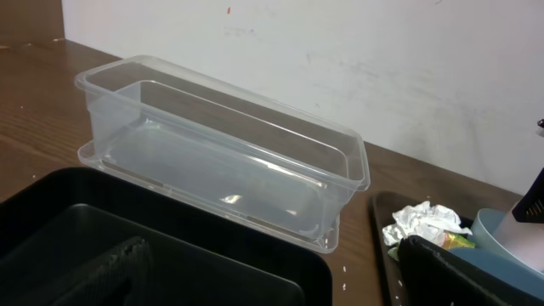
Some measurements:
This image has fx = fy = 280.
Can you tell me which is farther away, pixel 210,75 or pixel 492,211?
pixel 210,75
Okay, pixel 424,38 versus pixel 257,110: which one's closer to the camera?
pixel 257,110
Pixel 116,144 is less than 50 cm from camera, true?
yes
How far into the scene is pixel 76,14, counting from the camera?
57.7 cm
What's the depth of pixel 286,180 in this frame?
30.1 cm
